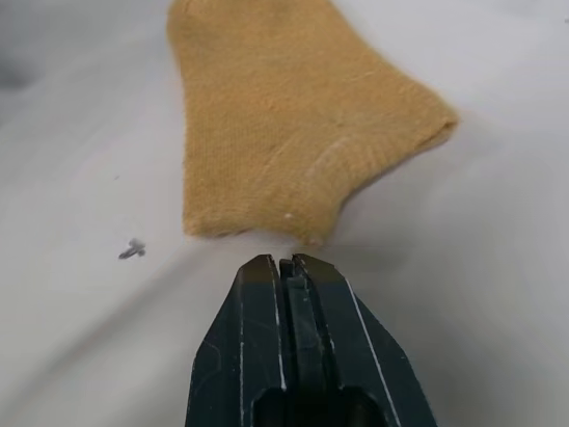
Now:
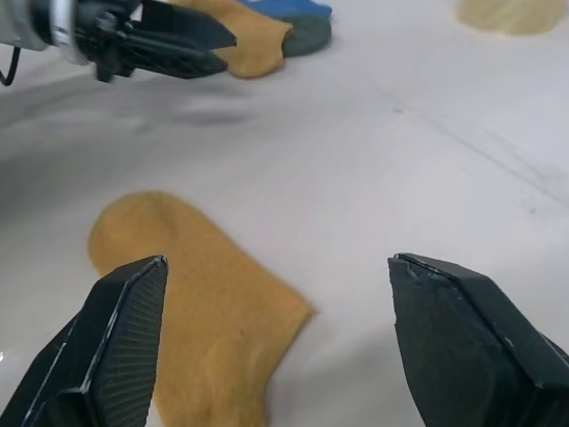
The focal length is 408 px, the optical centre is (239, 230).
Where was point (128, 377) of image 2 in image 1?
on the gripper
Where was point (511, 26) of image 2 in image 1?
out of view
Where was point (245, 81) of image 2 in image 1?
out of view
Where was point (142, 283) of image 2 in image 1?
on the gripper
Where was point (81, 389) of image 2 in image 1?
on the gripper
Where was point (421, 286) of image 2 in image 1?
on the gripper
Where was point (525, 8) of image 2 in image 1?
out of view
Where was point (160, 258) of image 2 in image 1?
on the gripper
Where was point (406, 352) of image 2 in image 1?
on the gripper
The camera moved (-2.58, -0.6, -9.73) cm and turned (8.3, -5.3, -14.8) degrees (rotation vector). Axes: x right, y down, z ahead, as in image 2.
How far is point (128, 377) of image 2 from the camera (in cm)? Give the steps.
Match in image 1: it moves with the camera, so can't triangulate
Depth ≈ 7.1 cm
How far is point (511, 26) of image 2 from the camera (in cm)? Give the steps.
Match in image 1: out of view, so can't triangulate
Depth ≈ 41.4 cm
